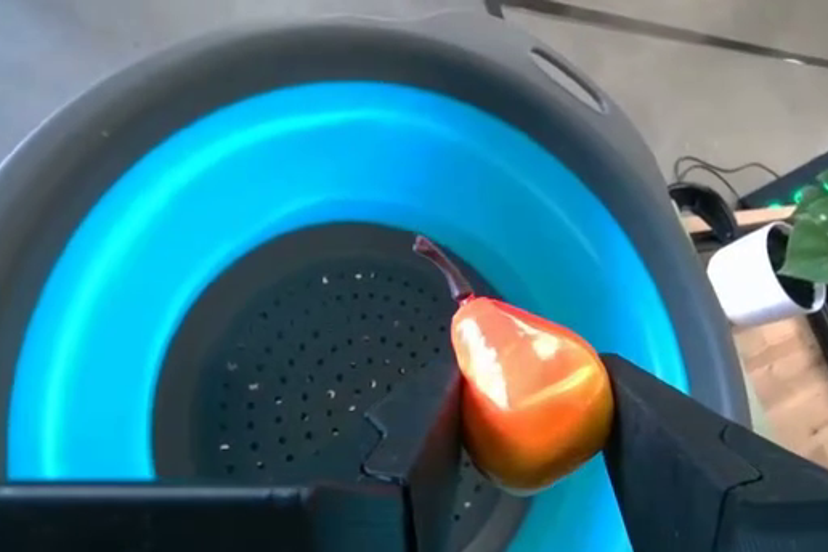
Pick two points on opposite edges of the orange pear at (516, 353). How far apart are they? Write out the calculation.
Real size ≈ 2.2 cm
Edges: (460, 368), (581, 337)
Size in pixels = √((581 - 460)² + (368 - 337)²) = 125 px
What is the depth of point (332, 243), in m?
0.19
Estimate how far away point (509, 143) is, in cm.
18.2
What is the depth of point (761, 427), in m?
0.55
